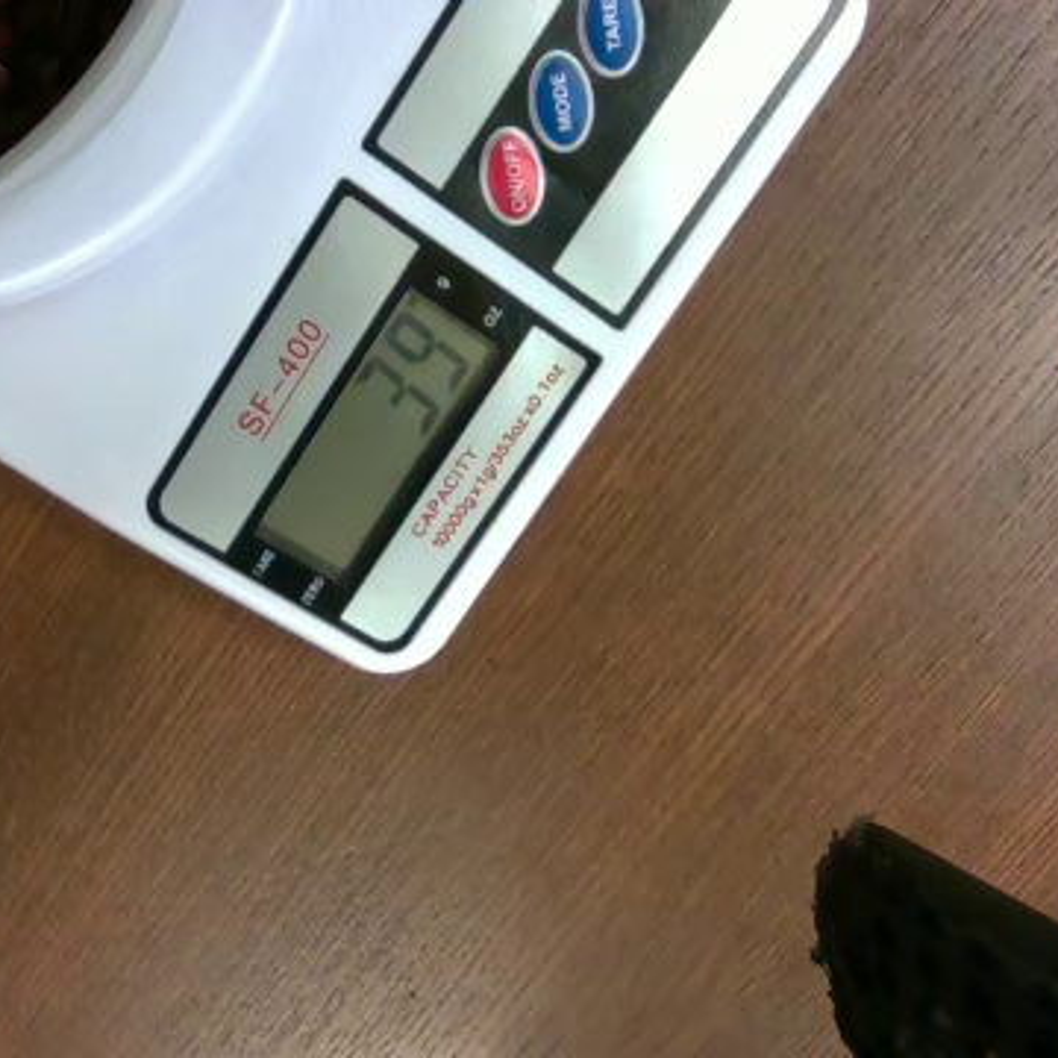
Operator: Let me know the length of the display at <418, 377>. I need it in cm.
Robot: Measured along its longest side, the display at <418, 377> is about 5.2 cm.
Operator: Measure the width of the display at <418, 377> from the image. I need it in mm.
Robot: Edge to edge, the display at <418, 377> spans 19 mm.
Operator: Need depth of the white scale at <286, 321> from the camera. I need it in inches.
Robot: The depth of the white scale at <286, 321> is 6.5 in.
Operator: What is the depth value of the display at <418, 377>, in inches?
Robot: The camera sees the display at <418, 377> at a depth of 6.7 in.
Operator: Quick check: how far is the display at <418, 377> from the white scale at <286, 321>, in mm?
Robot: The estimated distance from the white scale at <286, 321> to the display at <418, 377> is 25 mm.
